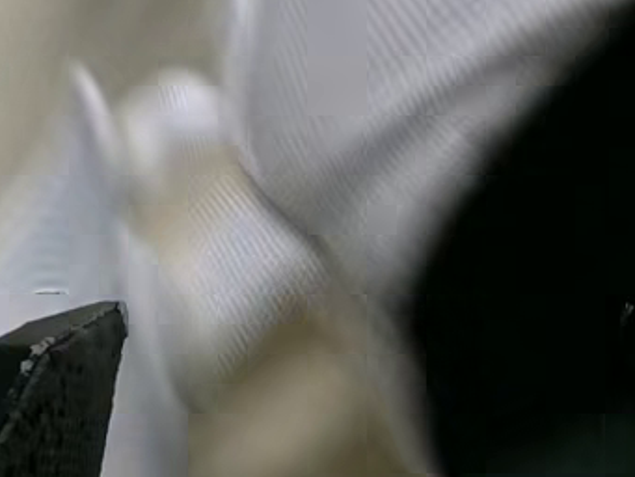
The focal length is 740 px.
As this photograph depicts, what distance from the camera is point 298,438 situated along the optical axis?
0.410ft

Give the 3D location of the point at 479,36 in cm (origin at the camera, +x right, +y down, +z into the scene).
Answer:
(1.6, -2.0, 7.3)

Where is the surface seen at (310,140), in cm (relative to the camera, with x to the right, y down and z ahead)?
(-0.1, -1.1, 8.6)

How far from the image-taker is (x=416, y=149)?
7.6cm

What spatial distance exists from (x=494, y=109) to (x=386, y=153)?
0.040 ft

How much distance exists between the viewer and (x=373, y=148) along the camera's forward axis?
7.8 centimetres

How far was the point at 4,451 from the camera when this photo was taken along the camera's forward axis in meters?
0.061

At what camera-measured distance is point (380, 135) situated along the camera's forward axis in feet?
0.255

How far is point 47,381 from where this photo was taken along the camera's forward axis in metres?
0.071

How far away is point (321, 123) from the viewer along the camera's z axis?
0.278ft

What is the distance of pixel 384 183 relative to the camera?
0.078 meters

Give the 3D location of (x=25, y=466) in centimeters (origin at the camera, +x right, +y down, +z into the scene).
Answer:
(-2.7, 2.1, 6.5)

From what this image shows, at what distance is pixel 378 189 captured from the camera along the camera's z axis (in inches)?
3.11
